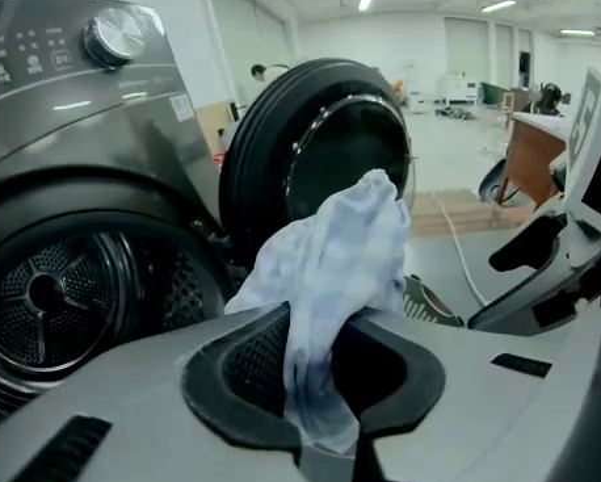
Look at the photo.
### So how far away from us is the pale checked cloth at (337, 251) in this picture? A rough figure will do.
The range from the camera to the pale checked cloth at (337, 251) is 103 millimeters.

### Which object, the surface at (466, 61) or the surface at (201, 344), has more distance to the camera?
Ranking the surface at (466, 61) and the surface at (201, 344) by depth, the farther comes out as the surface at (466, 61).

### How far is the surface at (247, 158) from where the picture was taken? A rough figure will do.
The surface at (247, 158) lies at roughly 221 millimeters from the camera.

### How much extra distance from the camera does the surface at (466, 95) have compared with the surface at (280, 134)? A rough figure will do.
The surface at (466, 95) is farther from the camera than the surface at (280, 134) by 2914 millimeters.

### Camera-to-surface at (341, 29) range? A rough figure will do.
The camera is separated from the surface at (341, 29) by 3002 millimeters.

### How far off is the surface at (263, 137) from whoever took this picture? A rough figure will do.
The distance between the lens and the surface at (263, 137) is 216 millimeters.

